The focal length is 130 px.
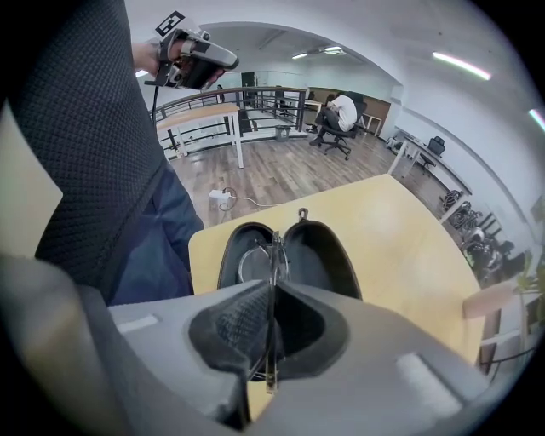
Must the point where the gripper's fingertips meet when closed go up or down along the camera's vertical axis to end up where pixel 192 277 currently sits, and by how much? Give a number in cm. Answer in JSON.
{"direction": "down", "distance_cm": 3.0}

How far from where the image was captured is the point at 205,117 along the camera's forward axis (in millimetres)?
1069

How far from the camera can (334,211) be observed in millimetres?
241

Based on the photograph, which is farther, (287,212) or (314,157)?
(314,157)

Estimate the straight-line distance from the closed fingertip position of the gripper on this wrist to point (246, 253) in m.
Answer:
0.07

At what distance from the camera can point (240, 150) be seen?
5.105 feet

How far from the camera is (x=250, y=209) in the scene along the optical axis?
49.91 inches

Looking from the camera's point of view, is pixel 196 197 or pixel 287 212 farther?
pixel 196 197

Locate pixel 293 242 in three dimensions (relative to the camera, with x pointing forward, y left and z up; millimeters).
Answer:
(177, -28, -34)

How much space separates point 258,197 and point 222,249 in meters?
1.23

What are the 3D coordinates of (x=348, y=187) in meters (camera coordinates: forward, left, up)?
(0.296, -0.191, 0.077)

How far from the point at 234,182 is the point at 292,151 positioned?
127.6cm

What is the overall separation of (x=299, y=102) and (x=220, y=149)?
202.8 cm

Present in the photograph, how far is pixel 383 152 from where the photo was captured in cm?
271.4

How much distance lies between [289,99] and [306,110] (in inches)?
92.49

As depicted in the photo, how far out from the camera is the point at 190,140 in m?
2.06

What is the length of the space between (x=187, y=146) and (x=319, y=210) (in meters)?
2.92

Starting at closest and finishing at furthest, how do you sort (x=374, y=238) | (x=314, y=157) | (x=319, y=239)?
1. (x=319, y=239)
2. (x=374, y=238)
3. (x=314, y=157)

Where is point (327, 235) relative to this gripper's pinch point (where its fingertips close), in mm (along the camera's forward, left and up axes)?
(50, -76, 31)

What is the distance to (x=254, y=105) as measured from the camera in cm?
240.6

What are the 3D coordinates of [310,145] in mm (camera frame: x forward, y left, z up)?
(2360, -749, 1488)

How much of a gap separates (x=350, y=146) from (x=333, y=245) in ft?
11.49

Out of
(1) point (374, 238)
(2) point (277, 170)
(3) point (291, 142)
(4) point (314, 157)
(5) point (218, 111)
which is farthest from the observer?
(3) point (291, 142)

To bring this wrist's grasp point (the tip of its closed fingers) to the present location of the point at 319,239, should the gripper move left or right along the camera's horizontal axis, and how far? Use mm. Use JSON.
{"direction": "right", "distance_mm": 69}

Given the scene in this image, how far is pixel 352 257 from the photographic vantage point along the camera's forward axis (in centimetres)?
18.0

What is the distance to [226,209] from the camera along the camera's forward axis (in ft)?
4.17

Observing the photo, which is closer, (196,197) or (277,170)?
(196,197)
